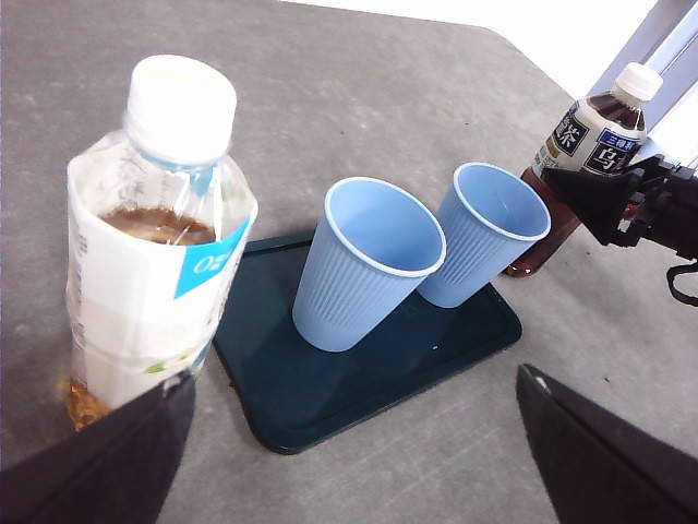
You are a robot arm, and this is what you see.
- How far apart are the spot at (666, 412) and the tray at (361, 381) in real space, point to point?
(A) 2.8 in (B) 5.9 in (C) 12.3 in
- C
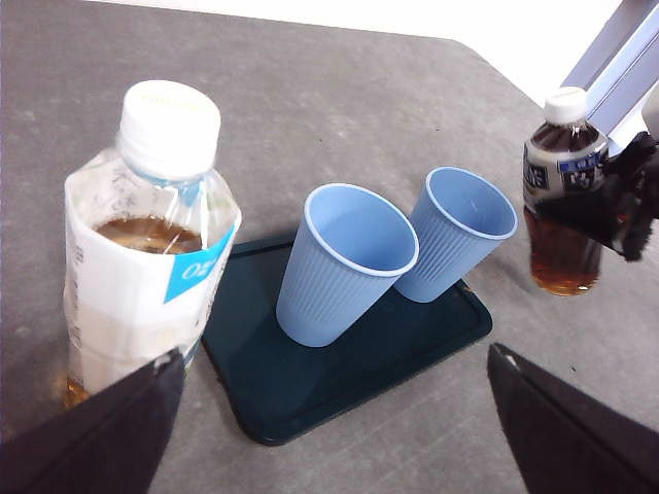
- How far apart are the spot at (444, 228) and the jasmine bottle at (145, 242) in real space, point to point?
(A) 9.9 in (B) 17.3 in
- A
